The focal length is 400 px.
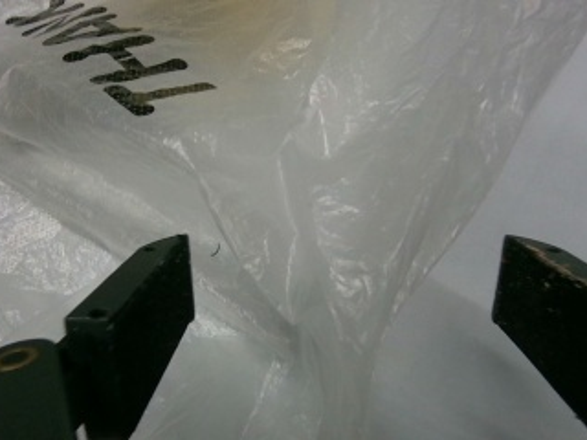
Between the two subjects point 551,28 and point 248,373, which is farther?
point 551,28

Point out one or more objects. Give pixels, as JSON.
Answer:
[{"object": "bag", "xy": [329, 275]}]

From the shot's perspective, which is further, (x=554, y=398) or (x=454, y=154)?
(x=454, y=154)

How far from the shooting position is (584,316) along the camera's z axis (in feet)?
0.22

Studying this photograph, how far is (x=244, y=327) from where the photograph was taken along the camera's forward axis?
0.12 m

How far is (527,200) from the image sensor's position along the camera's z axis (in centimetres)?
12.9

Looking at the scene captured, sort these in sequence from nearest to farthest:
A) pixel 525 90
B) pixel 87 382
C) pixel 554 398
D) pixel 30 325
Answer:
pixel 87 382
pixel 554 398
pixel 30 325
pixel 525 90

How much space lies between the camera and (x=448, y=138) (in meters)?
0.14

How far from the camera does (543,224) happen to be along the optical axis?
0.407 ft

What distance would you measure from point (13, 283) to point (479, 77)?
186 millimetres

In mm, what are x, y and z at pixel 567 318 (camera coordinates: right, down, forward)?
(49, 18, 69)

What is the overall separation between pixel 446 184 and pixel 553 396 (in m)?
0.07

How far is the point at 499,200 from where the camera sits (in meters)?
0.13

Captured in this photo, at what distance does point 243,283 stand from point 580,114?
0.14 m

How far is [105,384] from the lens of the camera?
6.2 centimetres

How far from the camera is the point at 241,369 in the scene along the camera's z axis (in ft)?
0.38

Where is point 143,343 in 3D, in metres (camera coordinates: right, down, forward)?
(-0.026, 0.022, 0.070)

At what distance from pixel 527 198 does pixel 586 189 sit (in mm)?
20
